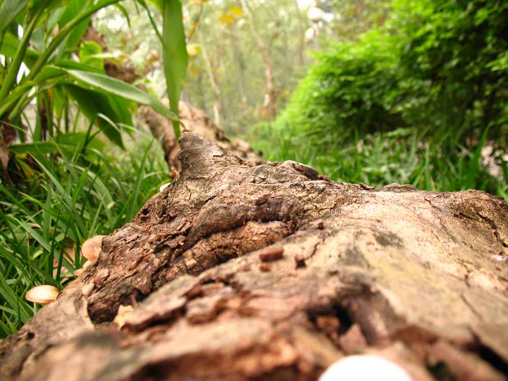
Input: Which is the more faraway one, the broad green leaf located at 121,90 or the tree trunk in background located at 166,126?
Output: The tree trunk in background
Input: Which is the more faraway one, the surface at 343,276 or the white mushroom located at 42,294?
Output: The white mushroom located at 42,294
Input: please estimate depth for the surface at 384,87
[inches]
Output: Around 56.8 in
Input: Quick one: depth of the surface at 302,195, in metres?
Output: Around 0.486 m
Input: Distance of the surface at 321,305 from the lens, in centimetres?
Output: Around 36.5 cm
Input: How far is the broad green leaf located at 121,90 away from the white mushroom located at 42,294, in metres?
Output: Around 0.391 m
